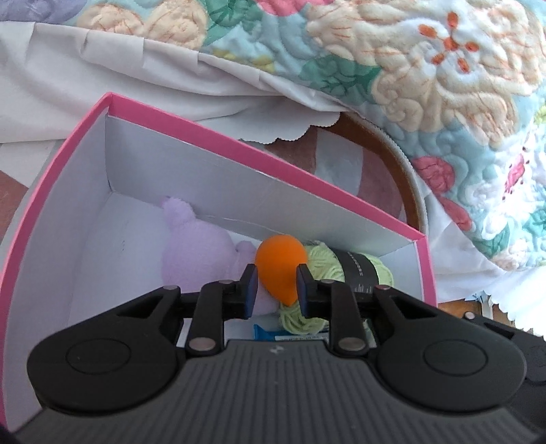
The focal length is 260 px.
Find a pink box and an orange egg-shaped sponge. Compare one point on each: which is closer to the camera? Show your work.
Pink box: pixel (86, 245), depth ≈ 15.6 cm
Orange egg-shaped sponge: pixel (279, 255), depth ≈ 17.8 cm
Compare the depths: 15.6 < 17.8
Closer: pink box
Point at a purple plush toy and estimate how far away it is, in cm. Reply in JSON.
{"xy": [200, 255], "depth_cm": 17.2}
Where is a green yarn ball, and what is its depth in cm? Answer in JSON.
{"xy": [323, 264], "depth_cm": 19.1}
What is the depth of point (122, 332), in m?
0.056
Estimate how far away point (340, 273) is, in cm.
18.8
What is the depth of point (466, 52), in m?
0.096
